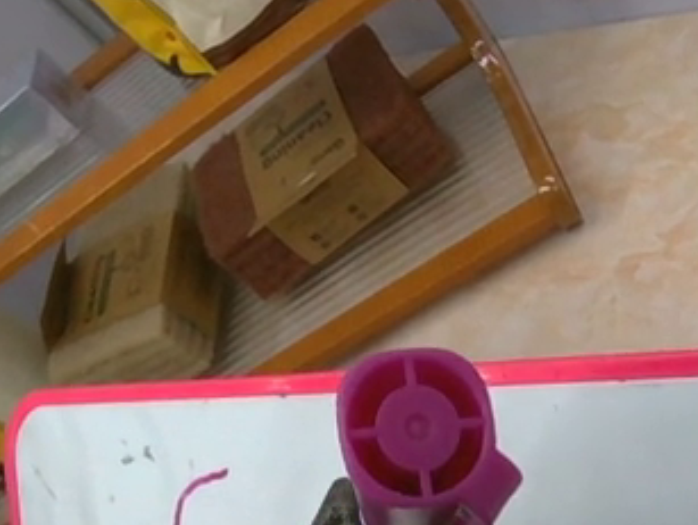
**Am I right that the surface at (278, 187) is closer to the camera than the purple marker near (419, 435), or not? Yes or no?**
no

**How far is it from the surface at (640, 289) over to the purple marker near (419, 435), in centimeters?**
36.1

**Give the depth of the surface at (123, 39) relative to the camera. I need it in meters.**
0.555

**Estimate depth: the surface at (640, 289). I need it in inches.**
16.7

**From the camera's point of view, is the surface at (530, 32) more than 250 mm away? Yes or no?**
yes

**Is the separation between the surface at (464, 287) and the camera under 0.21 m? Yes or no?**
no

